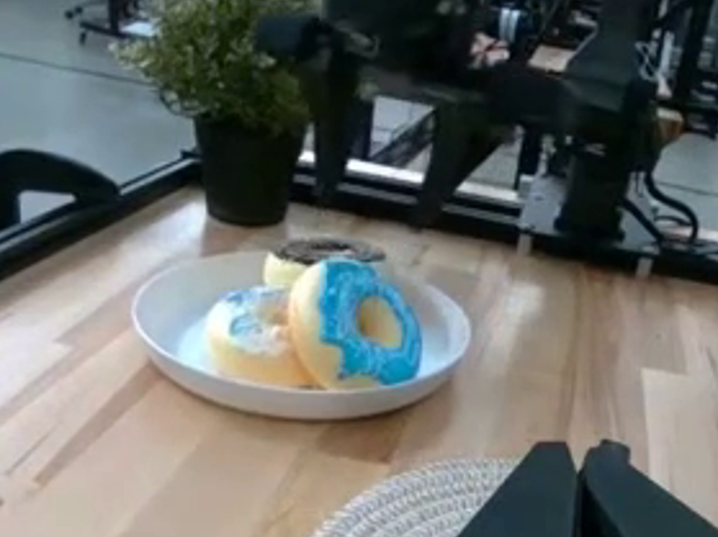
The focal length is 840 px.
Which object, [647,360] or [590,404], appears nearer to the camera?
[590,404]

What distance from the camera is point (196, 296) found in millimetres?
542

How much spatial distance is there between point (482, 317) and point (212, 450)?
0.240 metres

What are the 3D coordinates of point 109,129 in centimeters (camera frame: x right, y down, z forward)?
(-101.6, -57.0, 379.9)

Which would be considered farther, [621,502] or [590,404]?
[590,404]

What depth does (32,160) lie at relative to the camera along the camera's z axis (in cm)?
64.6

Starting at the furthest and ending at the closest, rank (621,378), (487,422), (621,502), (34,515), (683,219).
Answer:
1. (683,219)
2. (621,378)
3. (487,422)
4. (34,515)
5. (621,502)

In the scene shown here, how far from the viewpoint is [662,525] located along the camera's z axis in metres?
0.074

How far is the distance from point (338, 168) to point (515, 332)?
16.1cm

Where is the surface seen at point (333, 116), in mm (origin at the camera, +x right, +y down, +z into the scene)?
(-12, -87, 501)

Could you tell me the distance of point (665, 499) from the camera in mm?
81

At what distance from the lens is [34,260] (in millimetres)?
590

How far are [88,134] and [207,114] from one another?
3.194m

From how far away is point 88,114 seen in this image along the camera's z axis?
3.960 metres

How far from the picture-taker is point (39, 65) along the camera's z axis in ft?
14.855

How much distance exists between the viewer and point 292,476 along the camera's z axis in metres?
0.383

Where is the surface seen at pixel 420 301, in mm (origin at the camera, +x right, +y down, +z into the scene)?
(42, 22, 550)

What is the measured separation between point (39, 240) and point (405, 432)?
1.005 feet

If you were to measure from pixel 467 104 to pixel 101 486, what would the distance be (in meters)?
0.261

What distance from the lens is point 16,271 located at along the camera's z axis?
57.3 centimetres

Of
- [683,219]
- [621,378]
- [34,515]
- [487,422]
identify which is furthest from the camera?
[683,219]

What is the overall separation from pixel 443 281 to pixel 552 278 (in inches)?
3.85

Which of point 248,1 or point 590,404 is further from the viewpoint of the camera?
point 248,1
